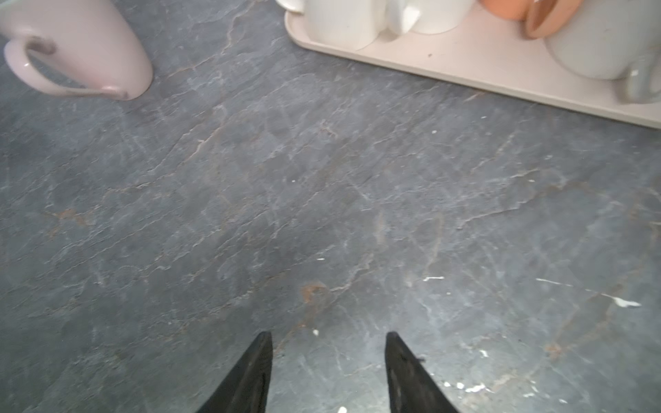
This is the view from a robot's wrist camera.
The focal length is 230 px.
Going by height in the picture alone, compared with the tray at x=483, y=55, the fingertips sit lower.
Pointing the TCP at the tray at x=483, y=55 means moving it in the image up.
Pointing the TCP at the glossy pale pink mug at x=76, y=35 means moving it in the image up.
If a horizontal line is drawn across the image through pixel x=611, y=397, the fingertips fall above it.
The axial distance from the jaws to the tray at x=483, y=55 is 8.0 inches.
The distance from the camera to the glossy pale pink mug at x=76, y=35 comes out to 7.3 inches.
